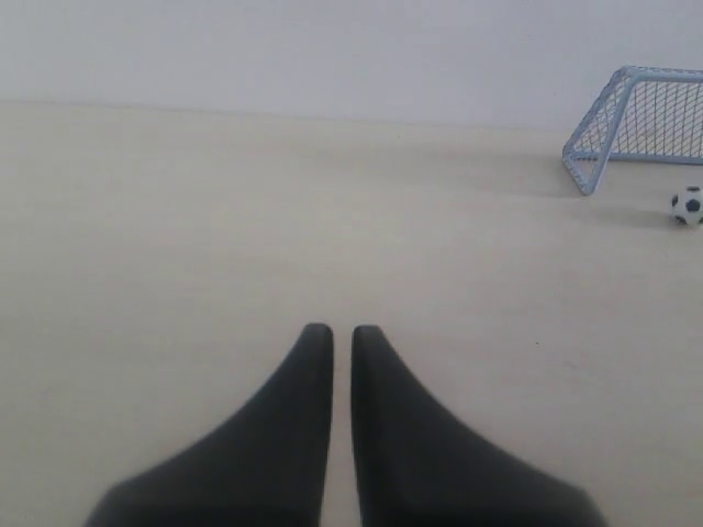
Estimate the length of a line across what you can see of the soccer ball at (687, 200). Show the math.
Physical span ≈ 3.2 cm
Edges: (687, 188), (687, 224)
Span in pixels = 224 − 188 = 36 px
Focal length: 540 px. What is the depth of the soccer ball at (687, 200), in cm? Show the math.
Distance = focal length × physical span / span in pixels = 540 × 3.2 / 36 = 48.0 cm
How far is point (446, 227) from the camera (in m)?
0.480
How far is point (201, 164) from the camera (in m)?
0.575
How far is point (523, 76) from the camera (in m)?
0.647
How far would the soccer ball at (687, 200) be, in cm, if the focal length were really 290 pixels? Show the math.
Distance = focal length × physical span / span in pixels = 290 × 3.2 / 36 = 25.8 cm
